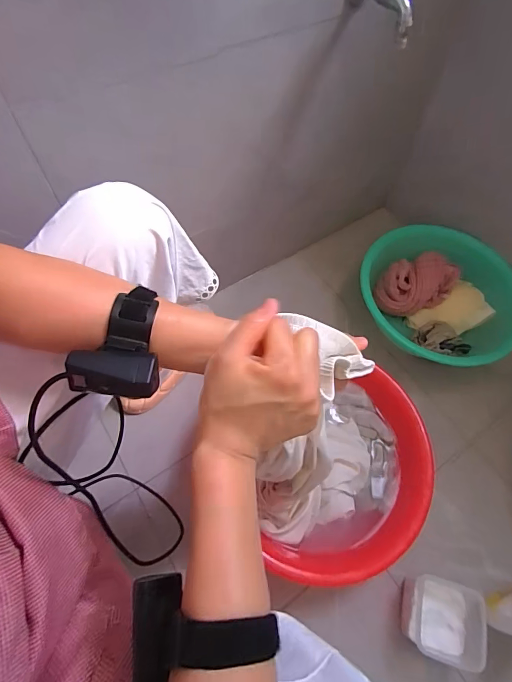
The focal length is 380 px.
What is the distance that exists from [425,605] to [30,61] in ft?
3.069

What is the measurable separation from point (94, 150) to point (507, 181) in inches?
33.22

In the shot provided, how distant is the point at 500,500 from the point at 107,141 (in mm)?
1011

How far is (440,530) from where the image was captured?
867 millimetres

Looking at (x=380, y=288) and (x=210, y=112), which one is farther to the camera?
(x=380, y=288)

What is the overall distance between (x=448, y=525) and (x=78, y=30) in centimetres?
107.3

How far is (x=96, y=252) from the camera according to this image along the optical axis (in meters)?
0.364

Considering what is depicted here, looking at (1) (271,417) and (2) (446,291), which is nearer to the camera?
(1) (271,417)

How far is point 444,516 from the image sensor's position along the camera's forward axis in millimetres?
881

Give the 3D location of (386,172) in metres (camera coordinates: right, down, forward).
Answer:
(0.323, -0.419, 0.901)

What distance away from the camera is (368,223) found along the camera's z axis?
1016mm

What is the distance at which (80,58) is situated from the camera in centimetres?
40.2

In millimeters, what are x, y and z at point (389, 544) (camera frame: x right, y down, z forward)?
(209, 312, 613)

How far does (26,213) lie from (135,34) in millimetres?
245

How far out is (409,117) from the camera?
2.571 feet

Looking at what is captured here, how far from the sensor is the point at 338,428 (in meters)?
0.707

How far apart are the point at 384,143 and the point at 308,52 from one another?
15.55 inches

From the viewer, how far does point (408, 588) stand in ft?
2.261

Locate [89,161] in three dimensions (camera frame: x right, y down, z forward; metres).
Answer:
(-0.218, -0.238, 0.488)

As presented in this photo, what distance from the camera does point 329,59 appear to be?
0.566m

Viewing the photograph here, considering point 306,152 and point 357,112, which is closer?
point 306,152

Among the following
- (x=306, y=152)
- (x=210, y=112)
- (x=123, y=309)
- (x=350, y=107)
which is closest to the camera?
(x=123, y=309)

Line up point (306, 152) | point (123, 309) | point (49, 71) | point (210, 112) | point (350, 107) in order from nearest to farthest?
point (123, 309) → point (49, 71) → point (210, 112) → point (306, 152) → point (350, 107)
